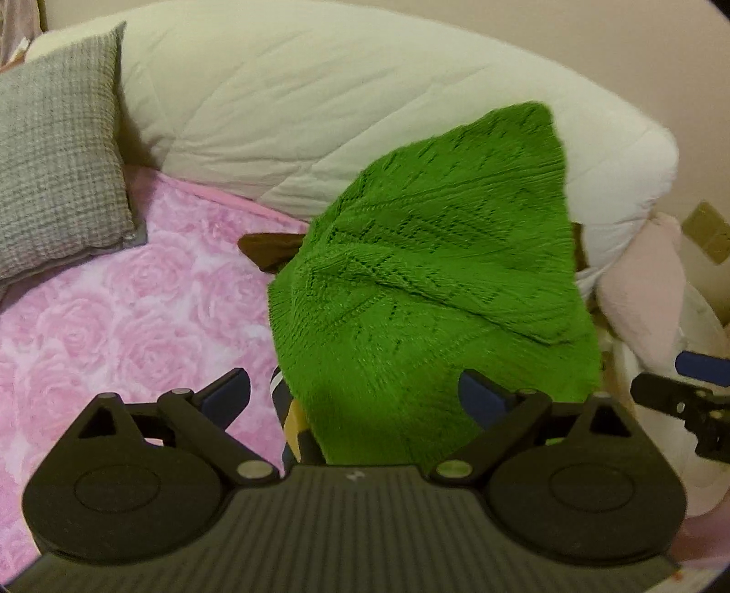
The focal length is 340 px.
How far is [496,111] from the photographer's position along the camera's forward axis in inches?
10.50

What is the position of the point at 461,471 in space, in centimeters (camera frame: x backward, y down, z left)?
(-6.0, 3.7, -2.1)

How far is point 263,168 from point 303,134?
7.2 cm

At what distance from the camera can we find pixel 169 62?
34.0 centimetres

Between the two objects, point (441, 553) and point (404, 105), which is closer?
point (441, 553)

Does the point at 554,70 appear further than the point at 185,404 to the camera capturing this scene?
Yes

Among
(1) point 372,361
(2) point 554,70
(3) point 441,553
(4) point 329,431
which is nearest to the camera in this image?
(3) point 441,553

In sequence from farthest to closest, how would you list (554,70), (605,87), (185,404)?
(605,87) → (554,70) → (185,404)

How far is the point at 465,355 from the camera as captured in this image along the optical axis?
22.8 cm

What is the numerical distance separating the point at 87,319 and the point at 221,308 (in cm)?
18.9

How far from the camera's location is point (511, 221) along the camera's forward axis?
0.269 metres

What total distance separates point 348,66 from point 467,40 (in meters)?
0.135

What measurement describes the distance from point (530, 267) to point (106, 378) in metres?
0.438

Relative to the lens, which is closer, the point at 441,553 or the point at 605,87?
the point at 441,553

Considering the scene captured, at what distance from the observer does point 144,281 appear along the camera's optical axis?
1.197 ft

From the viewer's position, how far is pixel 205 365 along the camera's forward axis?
319mm

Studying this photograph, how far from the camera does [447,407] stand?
207 mm

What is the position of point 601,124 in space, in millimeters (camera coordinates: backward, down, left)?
(-262, -176, -260)

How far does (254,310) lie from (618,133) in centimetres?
44.8

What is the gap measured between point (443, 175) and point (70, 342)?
18.17 inches

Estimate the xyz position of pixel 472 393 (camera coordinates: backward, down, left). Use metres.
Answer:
(-0.122, 0.040, -0.044)

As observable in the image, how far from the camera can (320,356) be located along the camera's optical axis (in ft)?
0.787

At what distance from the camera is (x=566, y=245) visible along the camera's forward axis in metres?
0.256
